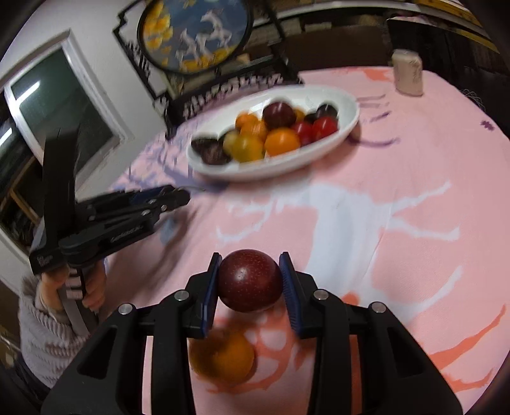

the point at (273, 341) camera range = 4.3 in
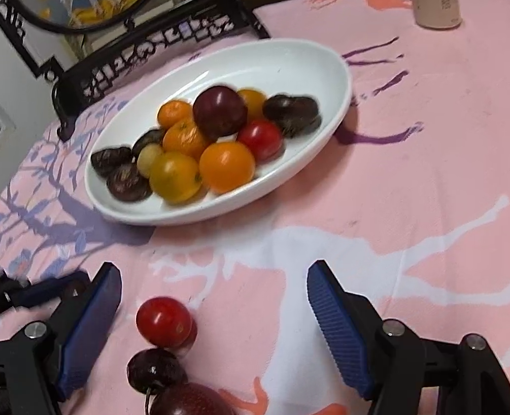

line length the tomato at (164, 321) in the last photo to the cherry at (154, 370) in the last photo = 1.1 in
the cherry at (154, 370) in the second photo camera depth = 5.4 in
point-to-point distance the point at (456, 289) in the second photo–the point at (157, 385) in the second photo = 6.2 in
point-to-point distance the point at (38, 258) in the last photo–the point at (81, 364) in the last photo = 10.3 in
